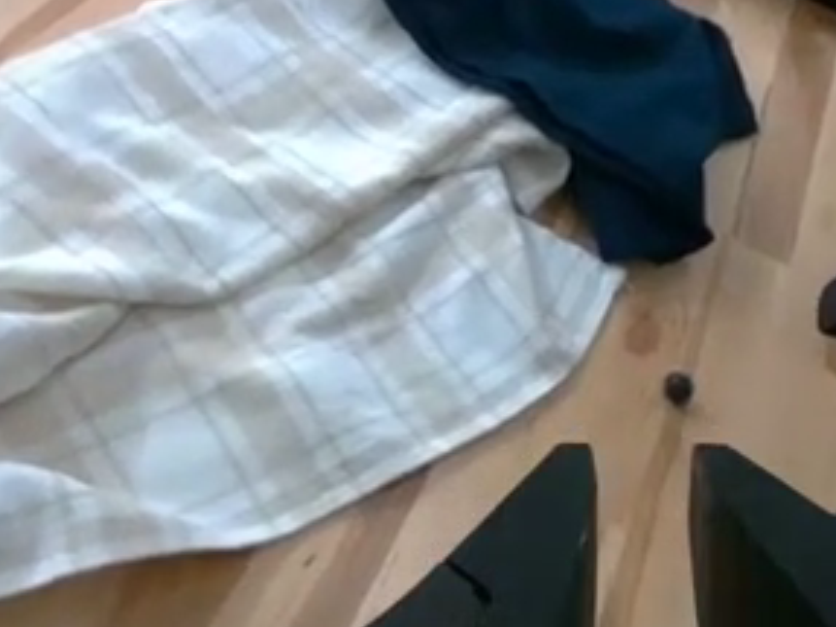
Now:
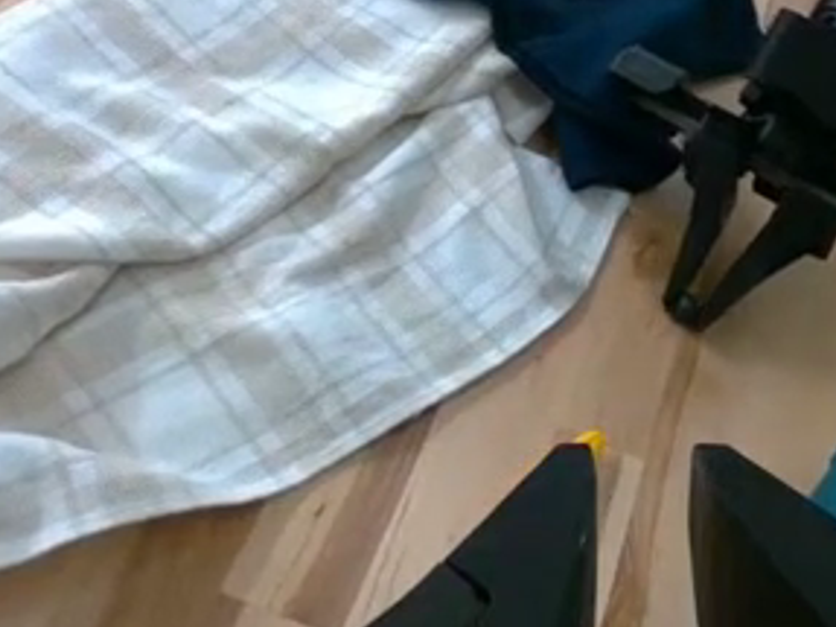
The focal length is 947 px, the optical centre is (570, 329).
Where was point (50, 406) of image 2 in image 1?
[54, 439]
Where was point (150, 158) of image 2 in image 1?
[169, 202]
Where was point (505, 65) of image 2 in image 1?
[518, 139]
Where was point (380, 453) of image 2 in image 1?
[371, 508]
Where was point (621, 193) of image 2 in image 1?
[620, 270]
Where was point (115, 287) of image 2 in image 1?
[126, 325]
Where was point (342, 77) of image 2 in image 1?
[358, 137]
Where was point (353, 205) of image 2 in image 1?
[362, 262]
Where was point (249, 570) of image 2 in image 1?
[236, 615]
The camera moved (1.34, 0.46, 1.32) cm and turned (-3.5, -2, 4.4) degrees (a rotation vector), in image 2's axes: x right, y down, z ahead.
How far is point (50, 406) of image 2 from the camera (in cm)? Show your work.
In image 1: (54, 439)
Lens distortion: small
Without the rotation = (54, 439) rotated by (3.5, 2, -4.4) degrees = (107, 416)
Parallax in x = 107 - 50 = 57 px
Pixels from centre = 107 - 570 = -463 px
Depth = (focal length · move right - pixels from centre · move ahead) / parallax = (947 · 1.34 - (-463) · 1.32) / 57 = (1268.98 - (-611.16)) / 57 = 1880.14 / 57 = 33.0 cm
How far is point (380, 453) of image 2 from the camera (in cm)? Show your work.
In image 1: (371, 508)
Lens distortion: small
Without the rotation = (371, 508) rotated by (3.5, 2, -4.4) degrees = (419, 461)
Parallax in x = 419 - 380 = 39 px
Pixels from centre = 419 - 570 = -151 px
Depth = (focal length · move right - pixels from centre · move ahead) / parallax = (947 · 1.34 - (-151) · 1.32) / 39 = (1268.98 - (-199.32)) / 39 = 1468.3 / 39 = 37.6 cm
